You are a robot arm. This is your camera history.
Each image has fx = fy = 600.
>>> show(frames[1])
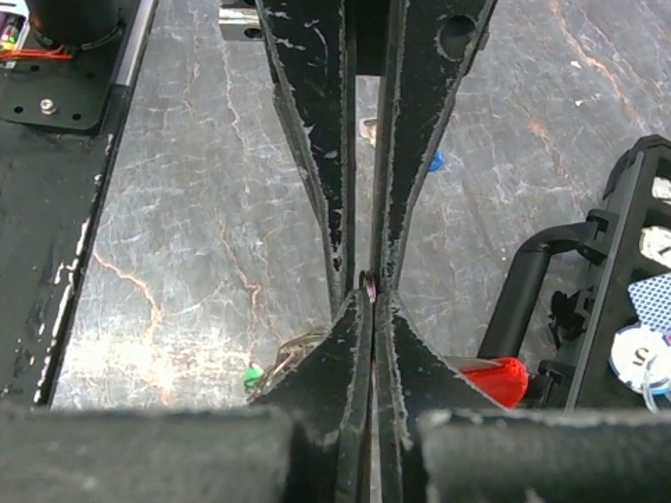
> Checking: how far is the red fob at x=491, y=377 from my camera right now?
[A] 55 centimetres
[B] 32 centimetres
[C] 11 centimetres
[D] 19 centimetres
[D]
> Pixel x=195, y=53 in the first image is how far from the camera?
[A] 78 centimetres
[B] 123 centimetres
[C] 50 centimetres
[C]
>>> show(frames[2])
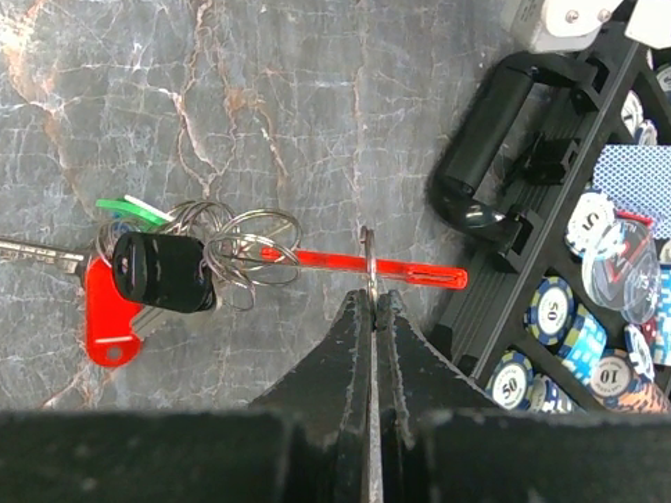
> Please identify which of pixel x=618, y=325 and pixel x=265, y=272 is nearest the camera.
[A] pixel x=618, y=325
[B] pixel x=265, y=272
[B]
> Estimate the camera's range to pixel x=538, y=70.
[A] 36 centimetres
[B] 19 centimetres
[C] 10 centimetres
[A]
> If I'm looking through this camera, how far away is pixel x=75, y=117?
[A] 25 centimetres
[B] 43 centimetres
[A]
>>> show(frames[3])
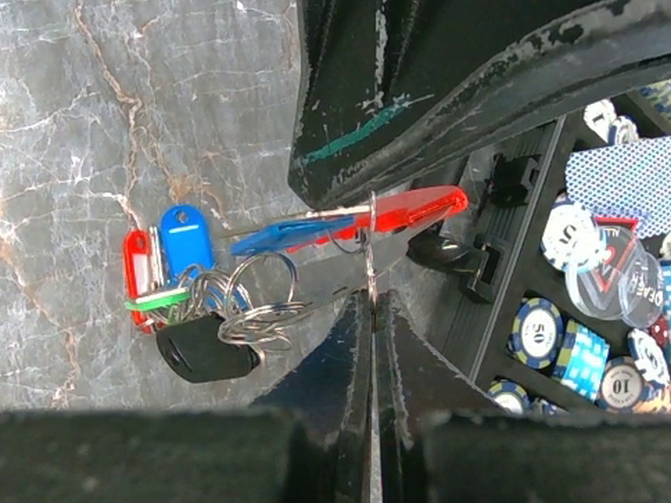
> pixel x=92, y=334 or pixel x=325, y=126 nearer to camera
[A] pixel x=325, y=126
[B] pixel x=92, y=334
[A]
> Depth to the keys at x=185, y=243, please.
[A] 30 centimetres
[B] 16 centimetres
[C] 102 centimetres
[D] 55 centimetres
[A]
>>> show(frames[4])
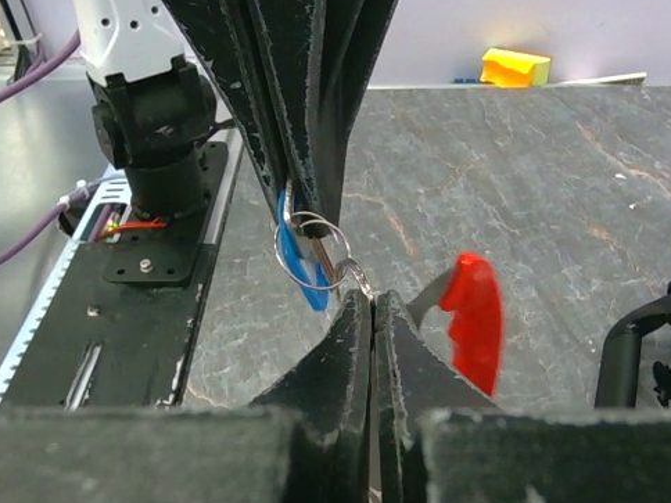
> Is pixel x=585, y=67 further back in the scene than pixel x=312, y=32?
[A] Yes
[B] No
[A]
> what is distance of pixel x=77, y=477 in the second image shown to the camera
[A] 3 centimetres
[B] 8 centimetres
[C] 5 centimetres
[A]
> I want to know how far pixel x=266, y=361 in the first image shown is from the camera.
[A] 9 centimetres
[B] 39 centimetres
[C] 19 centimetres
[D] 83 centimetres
[B]
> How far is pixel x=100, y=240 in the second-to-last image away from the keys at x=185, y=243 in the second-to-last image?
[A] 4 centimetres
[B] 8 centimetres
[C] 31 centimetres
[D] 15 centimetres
[A]
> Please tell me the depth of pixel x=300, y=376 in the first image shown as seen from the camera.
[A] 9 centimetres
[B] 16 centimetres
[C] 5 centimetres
[A]
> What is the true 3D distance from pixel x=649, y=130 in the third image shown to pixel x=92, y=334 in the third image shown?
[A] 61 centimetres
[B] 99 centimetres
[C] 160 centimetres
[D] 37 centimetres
[D]
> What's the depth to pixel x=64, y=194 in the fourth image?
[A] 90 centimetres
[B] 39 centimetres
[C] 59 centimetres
[C]
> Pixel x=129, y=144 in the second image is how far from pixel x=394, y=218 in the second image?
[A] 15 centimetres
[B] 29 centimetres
[A]
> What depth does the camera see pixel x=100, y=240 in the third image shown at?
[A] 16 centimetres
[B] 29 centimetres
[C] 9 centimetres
[B]
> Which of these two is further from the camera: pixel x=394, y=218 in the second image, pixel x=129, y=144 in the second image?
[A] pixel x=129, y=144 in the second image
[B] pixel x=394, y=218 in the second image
[B]
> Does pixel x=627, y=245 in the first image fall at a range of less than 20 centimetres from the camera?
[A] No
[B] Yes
[A]
